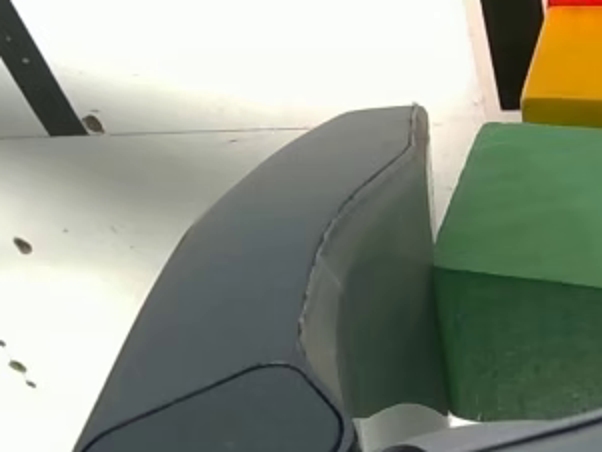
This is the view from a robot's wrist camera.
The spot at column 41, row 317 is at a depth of 44.0cm.
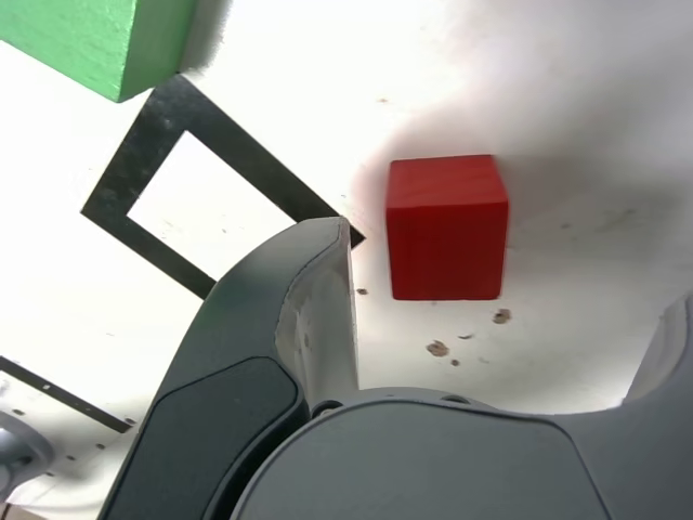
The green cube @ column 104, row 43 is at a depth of 12.1cm.
